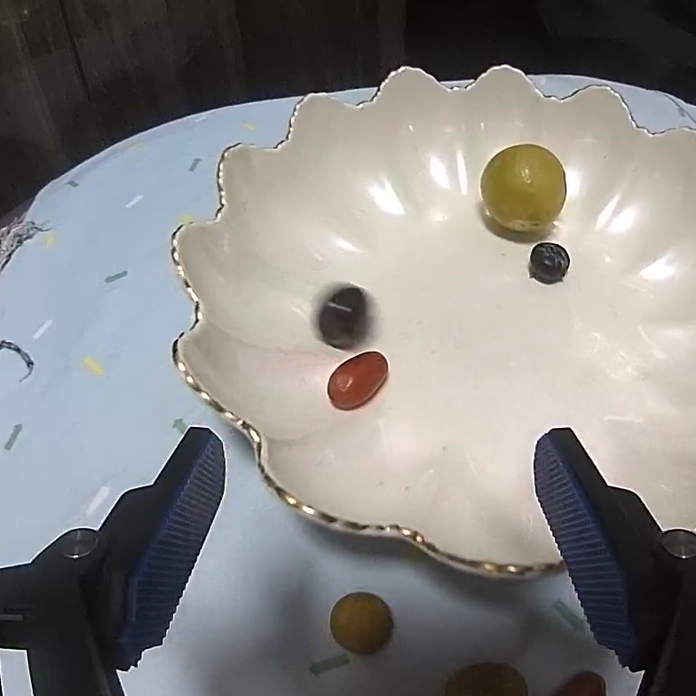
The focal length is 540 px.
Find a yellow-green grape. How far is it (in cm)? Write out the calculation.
Pixel: (520, 185)
Endpoints: (523, 144), (523, 233)
Size in the image = 233 − 144 = 89 px
True size ≈ 4.8 cm
Depth = focal length × true size / size in the image = 540 × 4.8 / 89 = 29.1 cm
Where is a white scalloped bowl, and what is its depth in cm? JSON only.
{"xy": [663, 346], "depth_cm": 24.3}
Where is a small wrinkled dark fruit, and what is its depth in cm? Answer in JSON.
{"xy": [486, 694], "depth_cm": 14.0}
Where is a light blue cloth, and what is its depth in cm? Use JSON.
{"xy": [244, 686], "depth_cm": 15.9}
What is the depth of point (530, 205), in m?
0.28
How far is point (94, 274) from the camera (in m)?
0.30
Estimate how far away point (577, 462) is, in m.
0.10
